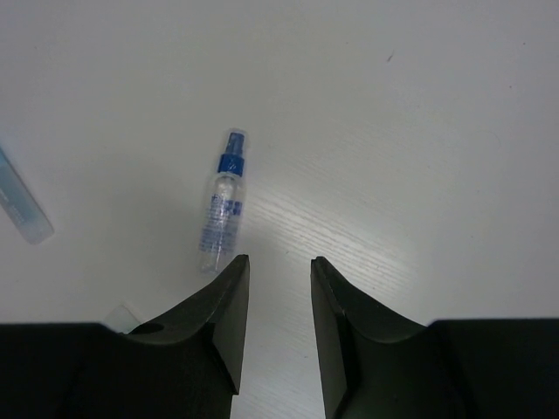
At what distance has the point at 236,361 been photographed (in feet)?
0.368

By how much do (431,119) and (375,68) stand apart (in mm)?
75

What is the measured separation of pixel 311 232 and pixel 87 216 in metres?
0.208

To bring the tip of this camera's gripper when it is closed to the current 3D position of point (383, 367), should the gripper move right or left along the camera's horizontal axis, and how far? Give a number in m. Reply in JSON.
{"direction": "right", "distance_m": 0.016}

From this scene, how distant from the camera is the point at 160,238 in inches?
12.53

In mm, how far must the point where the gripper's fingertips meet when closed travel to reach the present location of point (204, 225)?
164

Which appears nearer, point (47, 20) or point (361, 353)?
point (361, 353)

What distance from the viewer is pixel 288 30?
338 millimetres

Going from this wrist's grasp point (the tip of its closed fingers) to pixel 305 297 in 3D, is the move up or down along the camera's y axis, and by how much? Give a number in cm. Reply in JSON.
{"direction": "down", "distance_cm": 5.7}

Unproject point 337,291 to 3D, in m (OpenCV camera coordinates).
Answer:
(0.015, 0.023, 0.102)

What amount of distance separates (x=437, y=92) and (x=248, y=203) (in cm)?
21.9

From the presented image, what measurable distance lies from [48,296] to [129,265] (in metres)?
0.078

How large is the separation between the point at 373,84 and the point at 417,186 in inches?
4.35

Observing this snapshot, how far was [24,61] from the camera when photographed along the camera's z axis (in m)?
0.320

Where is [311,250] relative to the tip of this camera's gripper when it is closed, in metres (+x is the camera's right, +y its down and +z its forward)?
(0.027, 0.013, 0.178)

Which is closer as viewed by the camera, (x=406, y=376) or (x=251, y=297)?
(x=406, y=376)

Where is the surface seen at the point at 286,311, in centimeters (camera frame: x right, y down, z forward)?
(0.1, 9.1, 32.2)

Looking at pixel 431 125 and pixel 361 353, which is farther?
pixel 431 125

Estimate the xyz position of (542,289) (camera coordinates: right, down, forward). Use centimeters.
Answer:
(25.8, 7.6, 34.0)

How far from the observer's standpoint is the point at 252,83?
1.089 feet

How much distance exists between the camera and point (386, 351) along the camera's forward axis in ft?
0.157

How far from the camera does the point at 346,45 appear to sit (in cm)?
34.0

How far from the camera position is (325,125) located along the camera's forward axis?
33.4 cm

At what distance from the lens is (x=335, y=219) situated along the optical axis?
33.0cm

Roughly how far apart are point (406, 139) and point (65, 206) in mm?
331
